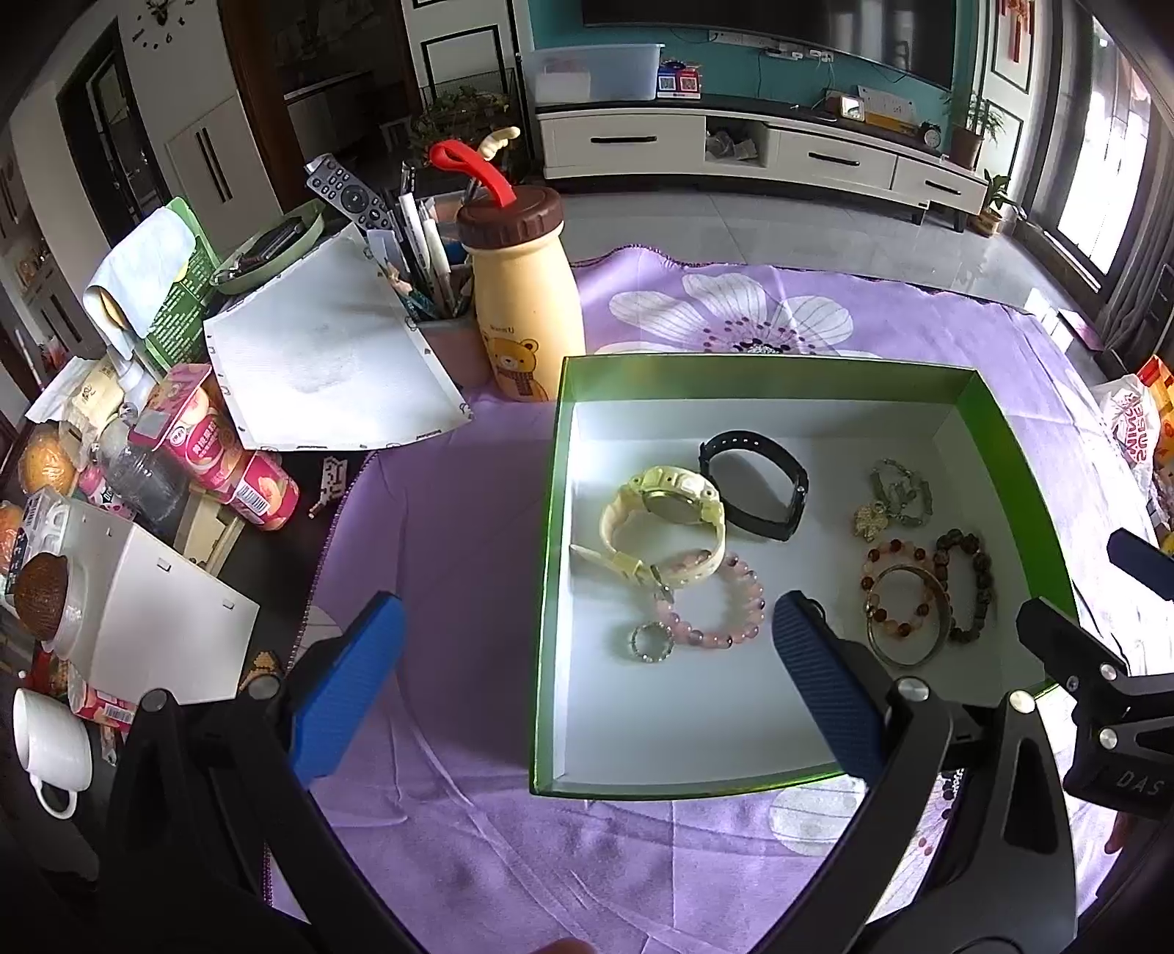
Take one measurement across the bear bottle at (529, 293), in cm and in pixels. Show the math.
True size ≈ 6.3 cm
Endpoints: (475, 305), (575, 284)
Apparent size = √((575 − 475)² + (305 − 284)²) = 102 px
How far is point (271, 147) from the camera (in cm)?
139.2
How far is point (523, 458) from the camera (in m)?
0.29
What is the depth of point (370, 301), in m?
0.28
